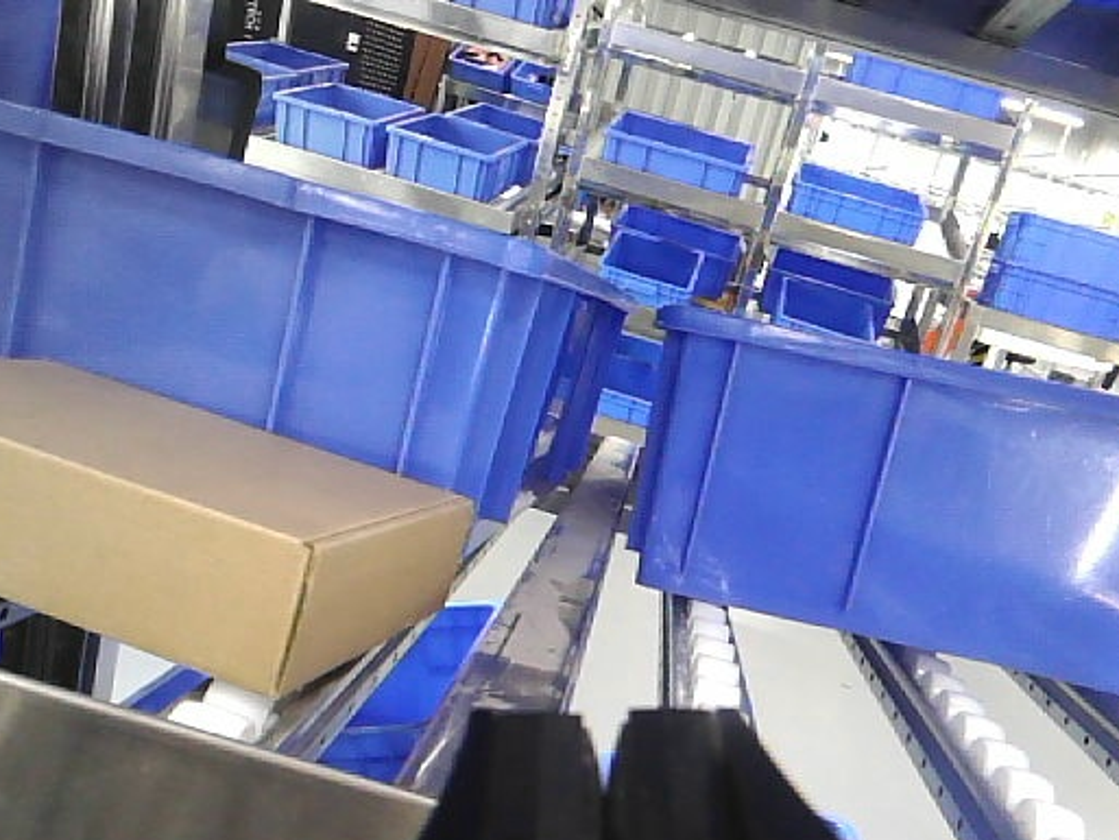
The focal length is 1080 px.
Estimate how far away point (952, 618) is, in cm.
65.5
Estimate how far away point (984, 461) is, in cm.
63.2
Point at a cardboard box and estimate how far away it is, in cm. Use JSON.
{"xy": [247, 555], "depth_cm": 34.7}
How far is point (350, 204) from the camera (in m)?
0.49
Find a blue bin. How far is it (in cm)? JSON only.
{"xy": [827, 478], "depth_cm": 64.4}
